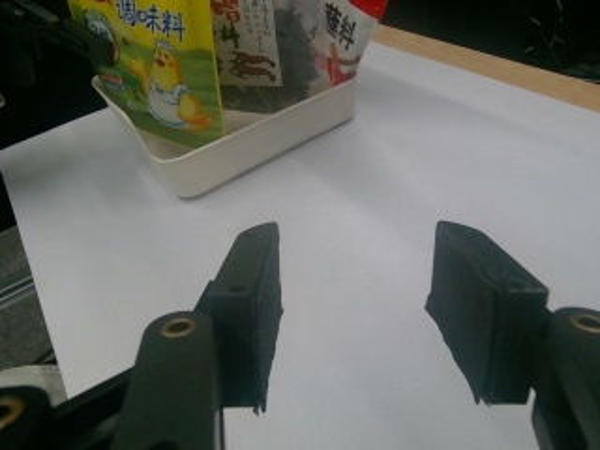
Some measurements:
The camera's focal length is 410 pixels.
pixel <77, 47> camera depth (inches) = 13.6
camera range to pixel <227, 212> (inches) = 14.5
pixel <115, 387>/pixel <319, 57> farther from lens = pixel <319, 57>
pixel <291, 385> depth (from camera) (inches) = 9.6
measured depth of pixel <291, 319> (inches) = 10.9
